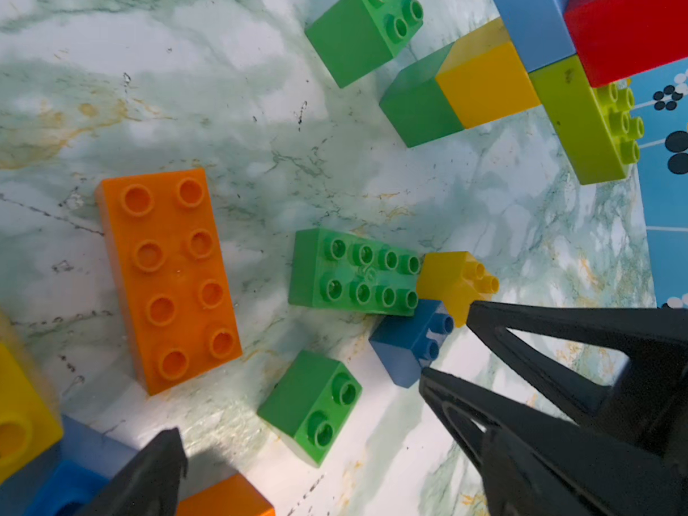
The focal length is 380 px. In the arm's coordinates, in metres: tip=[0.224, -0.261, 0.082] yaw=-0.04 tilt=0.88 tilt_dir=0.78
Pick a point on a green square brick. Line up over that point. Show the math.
Green square brick: pixel (313, 398)
Going straight down, the gripper lands at: (212, 393)
Gap right in the picture ≈ 0.029 m
Gap up in the picture ≈ -0.001 m
Picture right, in the arm's axes = (cos(yaw), sin(yaw)) = (cos(-0.04), sin(-0.04)) = (0.999, -0.040)
Picture up, in the arm's axes = (-sin(yaw), cos(yaw)) = (0.040, 0.999)
Move = gap right × picture right + gap up × picture up = 0.029 × (0.999, -0.040) + (-0.001) × (0.040, 0.999) = (0.029, -0.002) m
Goal = tip + move = (0.224, -0.261) + (0.029, -0.002) = (0.253, -0.263) m
Length of the move = √(0.029² + (-0.002)²) = 0.029 m
Lined up before moving (within 0.02 m)? 0.029 ≥ 0.02, so no
